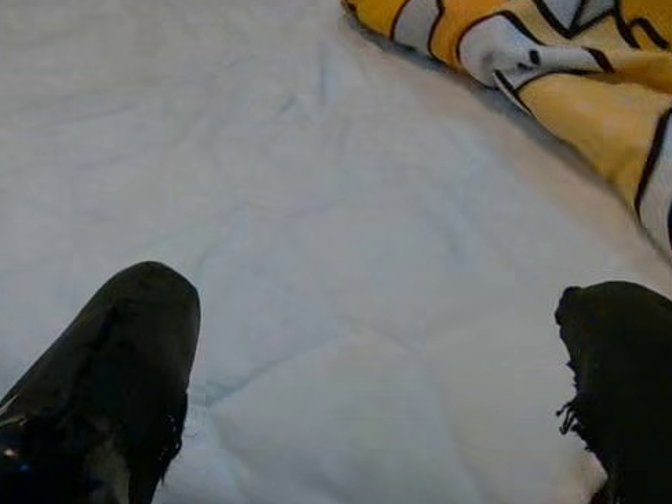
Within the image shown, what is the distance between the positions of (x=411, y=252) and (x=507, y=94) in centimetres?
14.3

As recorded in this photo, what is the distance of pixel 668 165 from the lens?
0.902 ft

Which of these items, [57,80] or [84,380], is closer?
[84,380]

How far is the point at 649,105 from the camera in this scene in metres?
0.30

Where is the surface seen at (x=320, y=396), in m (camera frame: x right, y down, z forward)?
(-0.008, 0.069, 0.267)

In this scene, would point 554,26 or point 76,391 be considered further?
point 554,26

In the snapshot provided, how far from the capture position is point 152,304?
3.38 inches

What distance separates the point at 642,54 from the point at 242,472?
1.064 feet

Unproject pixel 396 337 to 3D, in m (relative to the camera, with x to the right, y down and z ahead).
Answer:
(0.029, 0.042, 0.273)

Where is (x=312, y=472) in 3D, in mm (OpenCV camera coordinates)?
(-11, 102, 258)

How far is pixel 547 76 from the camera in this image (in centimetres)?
34.2

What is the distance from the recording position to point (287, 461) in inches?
10.33

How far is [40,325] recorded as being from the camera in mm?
327

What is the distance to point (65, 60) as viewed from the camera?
56.9 cm

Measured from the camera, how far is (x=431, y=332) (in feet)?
0.89

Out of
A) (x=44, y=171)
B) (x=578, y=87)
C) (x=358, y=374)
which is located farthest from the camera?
(x=44, y=171)

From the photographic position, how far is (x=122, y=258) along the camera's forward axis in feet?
1.12

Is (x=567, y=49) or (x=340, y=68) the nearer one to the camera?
(x=567, y=49)

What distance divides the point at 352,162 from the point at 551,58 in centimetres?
14.0

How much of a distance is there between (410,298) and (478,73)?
0.20 meters

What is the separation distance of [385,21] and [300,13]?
0.14 meters

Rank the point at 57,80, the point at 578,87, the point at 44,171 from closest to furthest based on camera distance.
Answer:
the point at 578,87
the point at 44,171
the point at 57,80

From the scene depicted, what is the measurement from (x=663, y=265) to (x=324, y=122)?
242 mm
